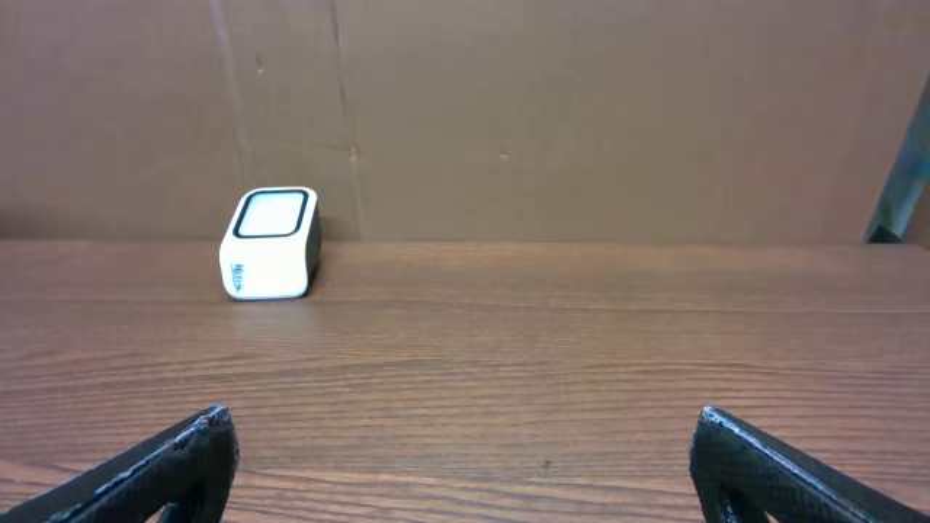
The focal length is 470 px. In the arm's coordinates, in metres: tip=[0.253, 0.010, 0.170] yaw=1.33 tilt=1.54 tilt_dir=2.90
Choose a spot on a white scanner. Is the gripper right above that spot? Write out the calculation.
White scanner: at (272, 241)
Going straight down, the gripper lands: below the picture
Error right in the picture ≈ -0.203 m
Error up in the picture ≈ 0.379 m
Picture right, in the arm's axes = (cos(yaw), sin(yaw)) = (cos(1.33), sin(1.33)) = (0.238, 0.971)
Picture up, in the arm's axes = (-sin(yaw), cos(yaw)) = (-0.971, 0.238)
Move = error right × picture right + error up × picture up = -0.203 × (0.238, 0.971) + 0.379 × (-0.971, 0.238) = (-0.416, -0.107) m
Target = tip + move = (0.253, 0.010) + (-0.416, -0.107) = (-0.163, -0.097) m
Length of the move = √((-0.416)² + (-0.107)²) = 0.430 m
Lined up (within 0.02 m)? 0.430 ≥ 0.02, so no
